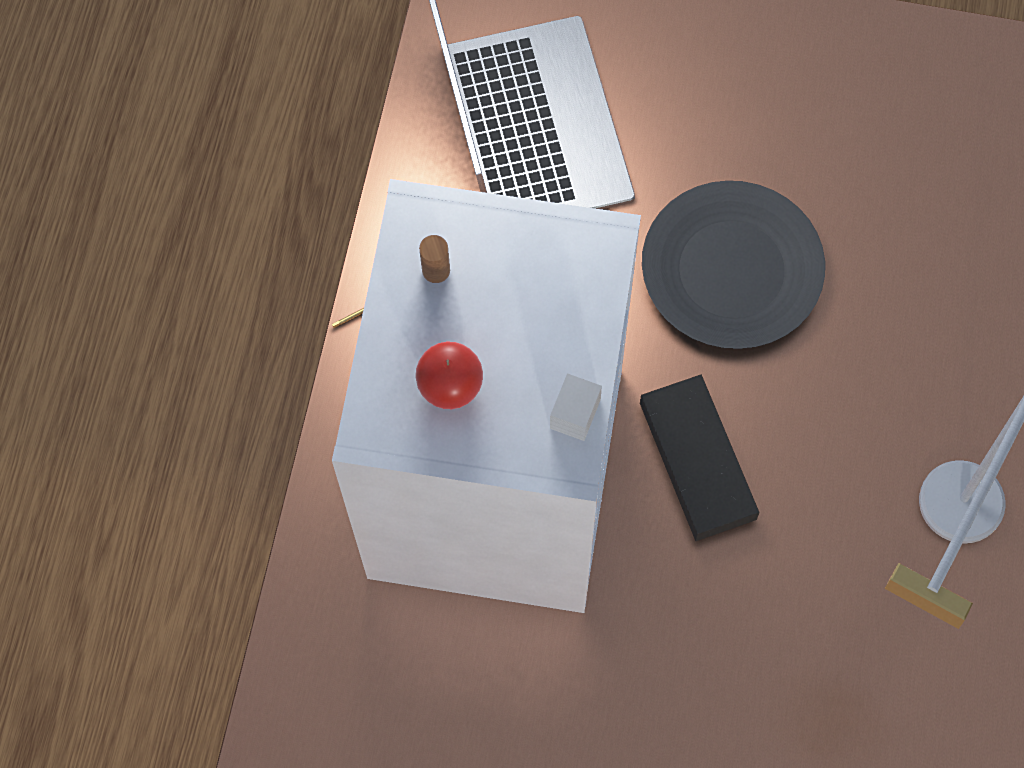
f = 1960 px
The photo places the block at (575,407) at a depth of 6.7 feet.
The depth of point (448,151) minus the depth of the cylinder at (434,258) comes out to 2.1 feet.
The box at (699,457) has a depth from the camera of 8.4 feet.
The plate at (733,264) has a depth from the camera of 8.8 feet.
